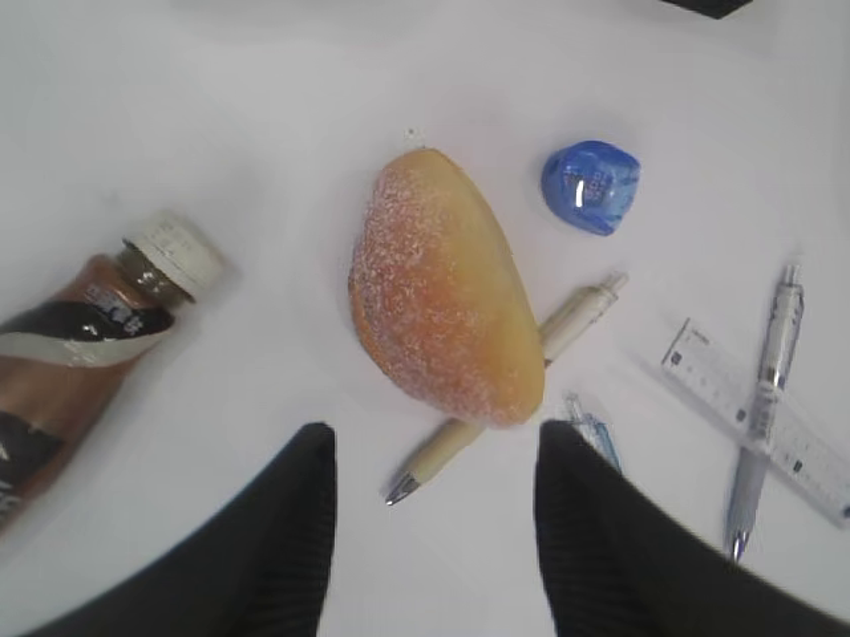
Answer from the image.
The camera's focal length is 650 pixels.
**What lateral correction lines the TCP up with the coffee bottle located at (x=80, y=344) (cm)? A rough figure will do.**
left by 11 cm

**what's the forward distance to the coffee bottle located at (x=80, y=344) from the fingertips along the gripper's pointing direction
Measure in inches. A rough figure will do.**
3 in

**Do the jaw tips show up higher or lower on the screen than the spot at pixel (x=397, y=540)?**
higher

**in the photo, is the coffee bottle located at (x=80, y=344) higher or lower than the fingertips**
higher

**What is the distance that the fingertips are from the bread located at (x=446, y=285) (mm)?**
106 mm

